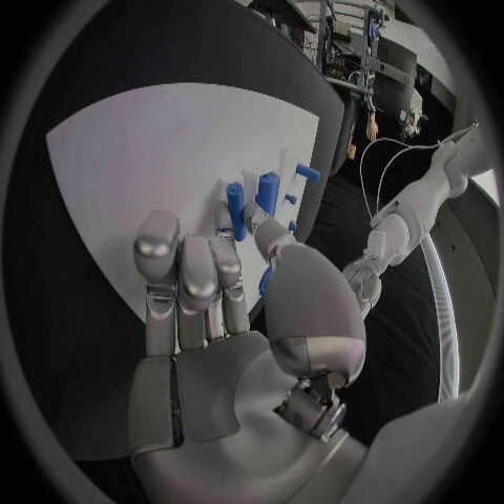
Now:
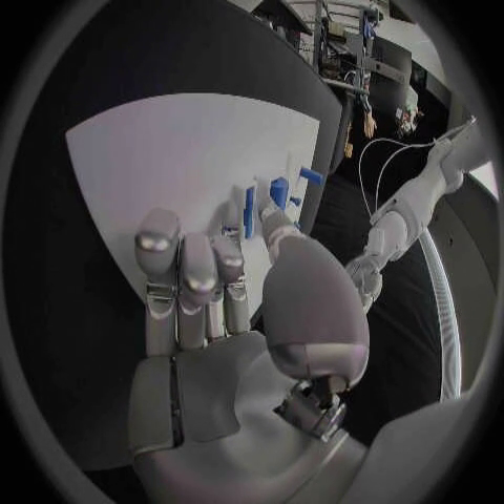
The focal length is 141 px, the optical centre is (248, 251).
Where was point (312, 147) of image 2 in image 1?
[310, 144]
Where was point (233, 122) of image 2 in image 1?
[218, 114]
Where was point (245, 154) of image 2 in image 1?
[232, 148]
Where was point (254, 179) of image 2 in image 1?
[242, 173]
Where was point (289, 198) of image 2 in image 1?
[283, 196]
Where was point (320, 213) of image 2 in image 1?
[321, 213]
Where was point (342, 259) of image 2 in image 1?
[341, 264]
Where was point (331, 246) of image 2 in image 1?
[330, 247]
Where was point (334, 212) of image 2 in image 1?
[334, 213]
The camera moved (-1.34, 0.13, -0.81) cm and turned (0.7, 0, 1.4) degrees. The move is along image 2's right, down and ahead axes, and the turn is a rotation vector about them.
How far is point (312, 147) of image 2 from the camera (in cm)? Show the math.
In image 1: (310, 144)
Lens distortion: too large to triangulate
Depth ≈ 26.9 cm
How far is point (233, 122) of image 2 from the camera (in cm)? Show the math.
In image 1: (218, 114)
Lens distortion: too large to triangulate
Depth ≈ 10.0 cm
